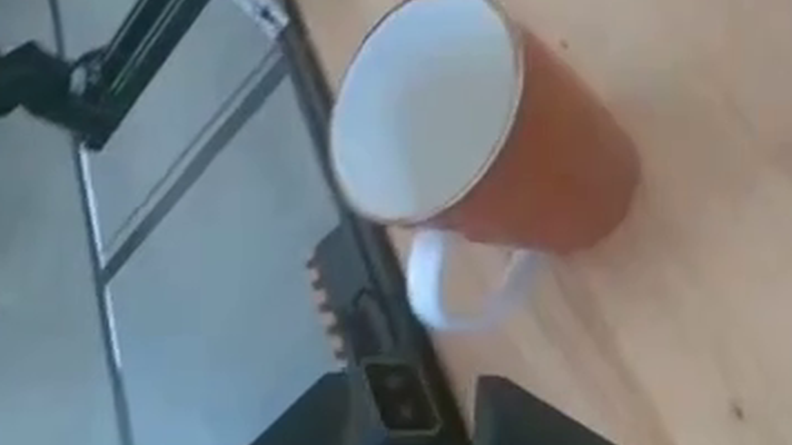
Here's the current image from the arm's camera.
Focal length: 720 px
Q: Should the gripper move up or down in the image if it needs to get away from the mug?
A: down
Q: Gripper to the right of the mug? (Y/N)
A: N
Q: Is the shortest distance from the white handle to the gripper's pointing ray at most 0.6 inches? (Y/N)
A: N
